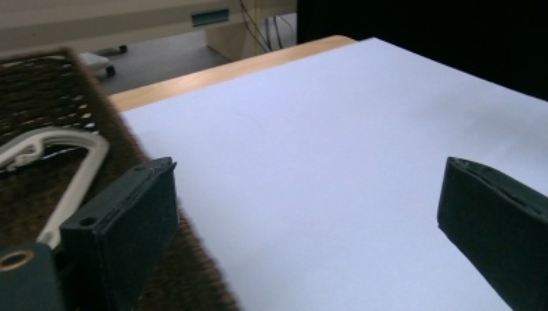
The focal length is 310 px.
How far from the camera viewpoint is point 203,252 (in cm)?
13.0

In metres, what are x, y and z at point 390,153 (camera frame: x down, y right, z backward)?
(-0.003, 0.147, -0.382)

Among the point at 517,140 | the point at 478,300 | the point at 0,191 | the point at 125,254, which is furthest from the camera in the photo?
the point at 517,140

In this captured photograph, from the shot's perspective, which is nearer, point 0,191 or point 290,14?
point 0,191

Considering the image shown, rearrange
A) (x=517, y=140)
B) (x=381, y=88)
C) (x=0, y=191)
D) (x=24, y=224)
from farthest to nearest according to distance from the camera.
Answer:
(x=381, y=88), (x=517, y=140), (x=0, y=191), (x=24, y=224)

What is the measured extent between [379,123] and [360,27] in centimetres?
112.6

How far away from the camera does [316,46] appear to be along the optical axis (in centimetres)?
69.9

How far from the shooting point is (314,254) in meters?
0.268

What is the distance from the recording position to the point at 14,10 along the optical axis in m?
1.088

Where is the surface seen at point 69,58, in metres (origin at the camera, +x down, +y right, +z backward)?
(-0.096, -0.201, -0.297)

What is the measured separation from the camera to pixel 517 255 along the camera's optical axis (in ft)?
0.227

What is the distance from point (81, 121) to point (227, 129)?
0.167 metres

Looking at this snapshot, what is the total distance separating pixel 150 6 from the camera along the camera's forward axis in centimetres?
135.4

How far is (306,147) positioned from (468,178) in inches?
11.81

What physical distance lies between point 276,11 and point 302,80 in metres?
1.427

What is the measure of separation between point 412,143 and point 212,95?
0.298 m

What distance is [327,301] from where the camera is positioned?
0.236 metres

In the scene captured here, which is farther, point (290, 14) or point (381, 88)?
point (290, 14)

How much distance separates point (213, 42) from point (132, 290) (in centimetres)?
225.8

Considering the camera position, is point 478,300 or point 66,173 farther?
point 66,173

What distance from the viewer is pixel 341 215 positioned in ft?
0.994

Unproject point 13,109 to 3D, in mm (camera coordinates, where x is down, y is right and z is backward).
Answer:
(-44, -253, -295)

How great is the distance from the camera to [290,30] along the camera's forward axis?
2.023 meters
